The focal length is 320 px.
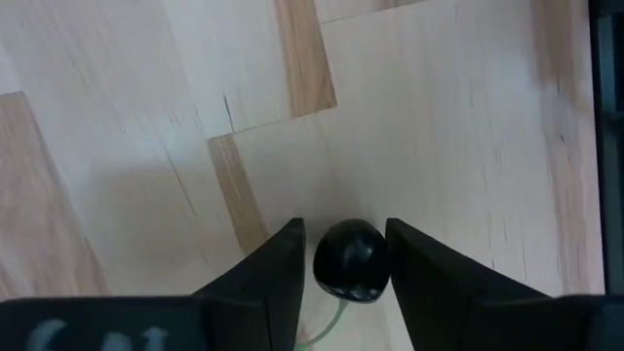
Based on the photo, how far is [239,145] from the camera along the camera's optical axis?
0.294 feet

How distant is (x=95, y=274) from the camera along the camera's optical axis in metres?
0.09

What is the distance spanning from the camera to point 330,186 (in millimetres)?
97

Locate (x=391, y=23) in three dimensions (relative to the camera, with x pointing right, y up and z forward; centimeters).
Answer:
(2.2, 4.4, 8.9)

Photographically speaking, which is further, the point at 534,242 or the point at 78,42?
the point at 534,242

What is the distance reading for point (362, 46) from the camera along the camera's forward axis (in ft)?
0.29

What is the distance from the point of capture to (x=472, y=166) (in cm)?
10.4

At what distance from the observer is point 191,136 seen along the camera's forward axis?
87mm

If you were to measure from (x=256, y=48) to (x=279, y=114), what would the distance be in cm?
1.8

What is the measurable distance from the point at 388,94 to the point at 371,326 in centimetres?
8.2

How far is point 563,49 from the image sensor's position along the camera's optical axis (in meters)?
0.10

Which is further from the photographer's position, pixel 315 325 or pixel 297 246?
pixel 315 325

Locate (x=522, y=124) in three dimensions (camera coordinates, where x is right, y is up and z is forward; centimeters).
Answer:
(6.9, 1.8, 10.4)

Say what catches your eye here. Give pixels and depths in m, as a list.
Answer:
- dark berry (352,258): 0.091 m

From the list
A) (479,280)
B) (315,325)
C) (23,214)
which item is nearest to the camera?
(479,280)

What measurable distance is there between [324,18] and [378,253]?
6.8 centimetres

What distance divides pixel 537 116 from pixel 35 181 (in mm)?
151

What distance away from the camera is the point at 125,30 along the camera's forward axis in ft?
0.26
